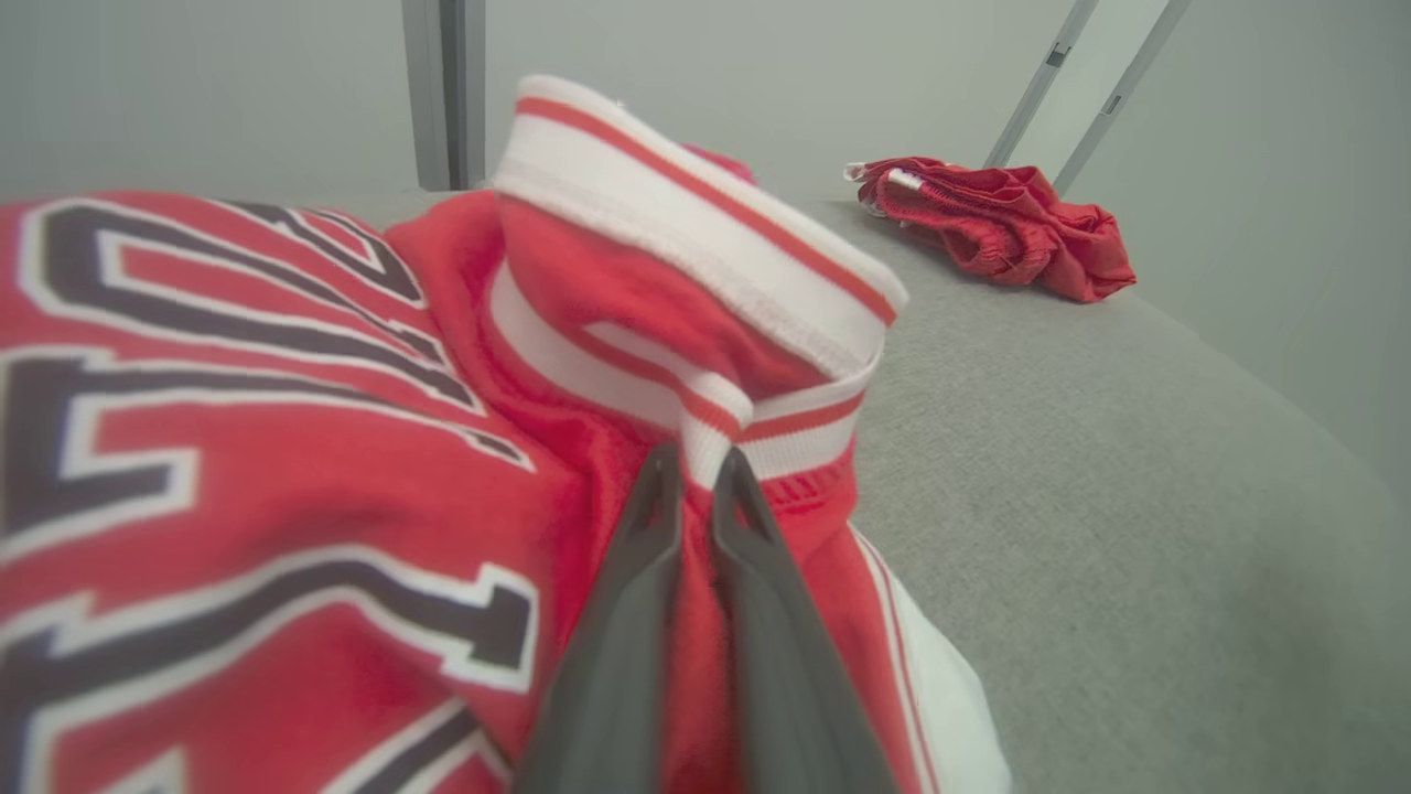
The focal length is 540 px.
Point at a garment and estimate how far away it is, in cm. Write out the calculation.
Location: (987, 213)
Edge pixels: (979, 274), (1003, 169)
Apparent size = √((1003 − 979)² + (274 − 169)²) = 108 px
Physical size ≈ 6.3 cm
Distance = focal length × physical size / apparent size = 540 × 6.3 / 108 = 31.5 cm
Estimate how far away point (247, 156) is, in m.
0.44
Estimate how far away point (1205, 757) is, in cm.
14.9
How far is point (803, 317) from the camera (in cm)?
9.0
